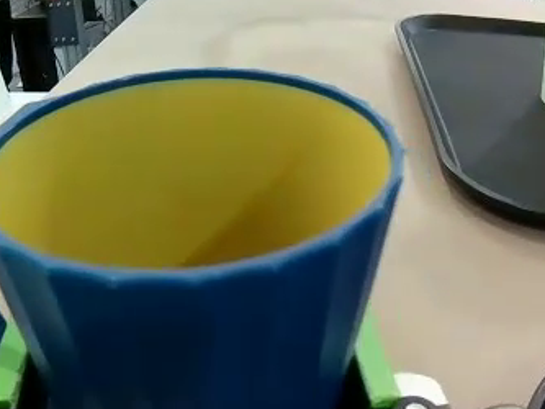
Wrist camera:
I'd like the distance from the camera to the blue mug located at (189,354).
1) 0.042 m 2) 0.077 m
2)
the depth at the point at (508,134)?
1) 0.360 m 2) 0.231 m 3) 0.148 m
1)
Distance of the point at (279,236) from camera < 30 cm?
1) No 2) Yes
2)
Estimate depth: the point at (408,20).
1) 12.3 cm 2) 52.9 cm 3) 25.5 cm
2)
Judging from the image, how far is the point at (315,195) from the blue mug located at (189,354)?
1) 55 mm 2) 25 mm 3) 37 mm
1)
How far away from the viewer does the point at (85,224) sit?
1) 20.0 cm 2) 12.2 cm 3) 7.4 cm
2)
